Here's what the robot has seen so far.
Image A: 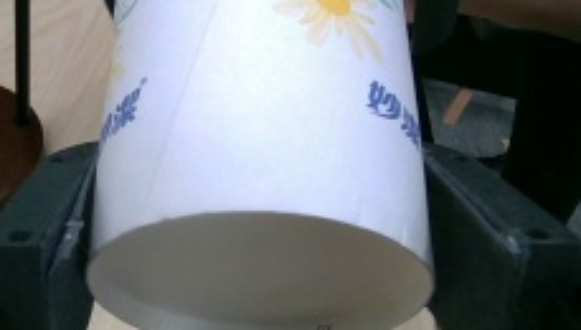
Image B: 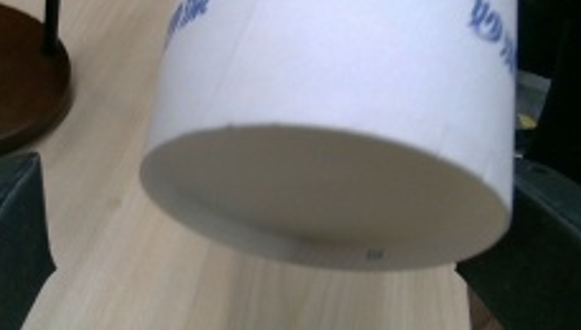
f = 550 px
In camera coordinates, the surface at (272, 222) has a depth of 3.9 inches.
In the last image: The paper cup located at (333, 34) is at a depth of 3.0 inches.
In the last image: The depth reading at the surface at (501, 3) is 3.4 inches.
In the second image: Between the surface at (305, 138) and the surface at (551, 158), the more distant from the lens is the surface at (551, 158).
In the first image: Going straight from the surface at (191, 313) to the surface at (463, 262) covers 1.6 inches.
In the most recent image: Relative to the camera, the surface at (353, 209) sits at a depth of 3.6 inches.
